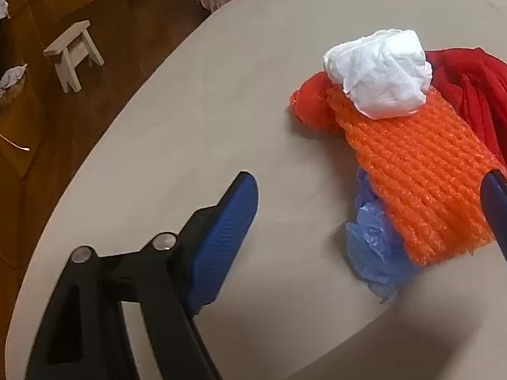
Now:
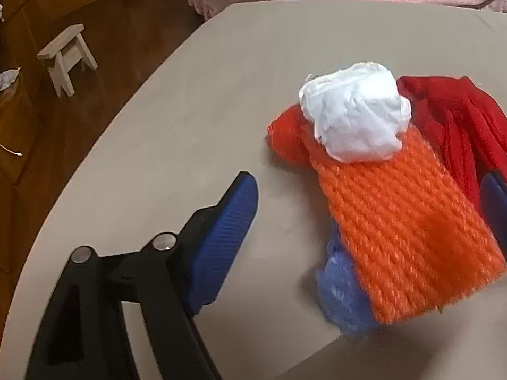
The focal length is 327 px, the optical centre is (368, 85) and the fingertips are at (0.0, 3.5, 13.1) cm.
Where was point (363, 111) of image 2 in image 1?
[391, 66]
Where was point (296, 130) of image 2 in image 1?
[321, 94]
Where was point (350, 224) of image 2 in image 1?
[380, 172]
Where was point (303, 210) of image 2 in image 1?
[328, 173]
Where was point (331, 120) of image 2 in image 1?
[361, 75]
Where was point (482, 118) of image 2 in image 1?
[497, 80]
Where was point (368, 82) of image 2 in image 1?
[395, 39]
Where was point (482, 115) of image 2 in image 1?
[497, 78]
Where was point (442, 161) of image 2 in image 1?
[463, 117]
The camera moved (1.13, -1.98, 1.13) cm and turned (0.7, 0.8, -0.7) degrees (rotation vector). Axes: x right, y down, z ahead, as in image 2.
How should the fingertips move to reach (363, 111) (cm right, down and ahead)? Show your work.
Same point in image 1: (391, 66)
Lens distortion: small
Without the rotation = (391, 66) rotated by (-0.7, -0.8, 0.7) degrees = (387, 70)
Parallax in y = 70 - 111 = -41 px
Pixels from centre = 70 - 85 = -15 px
Depth = (focal length * move down - pixels from centre * move ahead) / parallax = (327 * (-1.98) - (-15) * 1.13) / (-41) = (-647.46 - (-16.95)) / (-41) = -630.51 / (-41) = 15.4 cm
Right of the camera = (x - centre x) * depth / focal length = (363 - 368) * 15.4 / 327 = -0.2 cm
Down from the camera = (y - centre y) * depth / focal length = (111 - 85) * 15.4 / 327 = 1.2 cm
From the fingertips = (right, down, depth) - fingertips = (-0.2, 1.2, 15.4) - (0.0, 3.5, 13.1) = (-0.2, -2.3, 2.3) cm
Between the fingers? no
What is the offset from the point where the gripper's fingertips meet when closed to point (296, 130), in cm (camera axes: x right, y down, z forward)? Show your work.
Same point in image 1: (321, 94)
Lens distortion: small
Without the rotation = (321, 94) rotated by (-0.7, -0.8, 0.7) degrees = (316, 97)
Parallax in y = 97 - 130 = -33 px
Pixels from centre = 97 - 85 = 12 px
Depth = (focal length * move down - pixels from centre * move ahead) / parallax = (327 * (-1.98) - 12 * 1.13) / (-33) = (-647.46 - 13.56) / (-33) = -661.02 / (-33) = 20.0 cm
Right of the camera = (x - centre x) * depth / focal length = (296 - 368) * 20.0 / 327 = -4.4 cm
Down from the camera = (y - centre y) * depth / focal length = (130 - 85) * 20.0 / 327 = 2.8 cm
From the fingertips = (right, down, depth) - fingertips = (-4.4, 2.8, 20.0) - (0.0, 3.5, 13.1) = (-4.4, -0.7, 6.9) cm
Between the fingers? no
